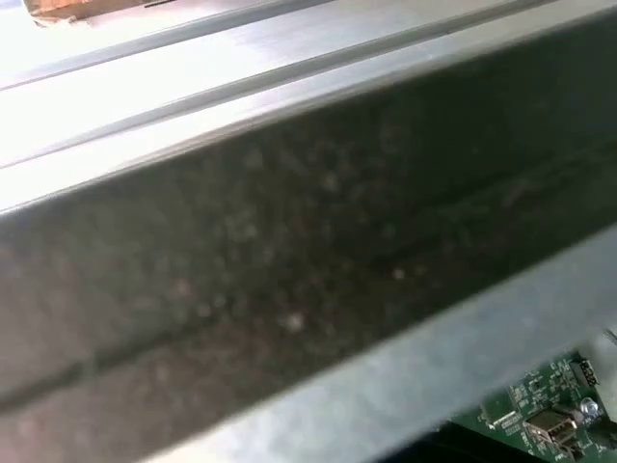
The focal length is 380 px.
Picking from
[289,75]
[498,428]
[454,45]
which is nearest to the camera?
[498,428]

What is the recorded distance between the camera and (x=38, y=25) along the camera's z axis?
0.602 ft

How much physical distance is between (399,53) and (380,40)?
0.043ft

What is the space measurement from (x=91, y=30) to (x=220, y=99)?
0.234 ft

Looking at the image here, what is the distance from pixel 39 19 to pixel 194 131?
90 millimetres

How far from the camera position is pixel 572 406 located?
0.589 feet

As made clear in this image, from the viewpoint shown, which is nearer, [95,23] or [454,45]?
[95,23]

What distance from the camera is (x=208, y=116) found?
0.193 meters

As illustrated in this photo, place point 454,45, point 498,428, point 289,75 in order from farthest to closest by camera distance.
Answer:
point 454,45 → point 289,75 → point 498,428

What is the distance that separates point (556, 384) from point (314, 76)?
0.644 ft

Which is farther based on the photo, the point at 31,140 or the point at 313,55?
the point at 313,55

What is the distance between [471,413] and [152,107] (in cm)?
21.0

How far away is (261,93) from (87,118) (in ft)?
0.281

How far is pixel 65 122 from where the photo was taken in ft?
0.590

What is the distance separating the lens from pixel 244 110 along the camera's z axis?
0.642 feet

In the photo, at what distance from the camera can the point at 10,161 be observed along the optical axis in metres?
0.174

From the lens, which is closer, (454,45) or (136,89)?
(136,89)

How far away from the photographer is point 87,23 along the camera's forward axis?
0.187 meters

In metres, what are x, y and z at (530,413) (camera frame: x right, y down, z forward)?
(0.104, 0.083, 0.177)

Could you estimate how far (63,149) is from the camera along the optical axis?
17.9 cm

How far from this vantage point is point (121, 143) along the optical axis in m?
0.184

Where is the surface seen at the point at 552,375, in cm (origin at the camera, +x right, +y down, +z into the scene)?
(11.7, 6.7, 18.1)

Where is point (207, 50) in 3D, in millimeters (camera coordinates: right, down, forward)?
(-52, -96, 196)
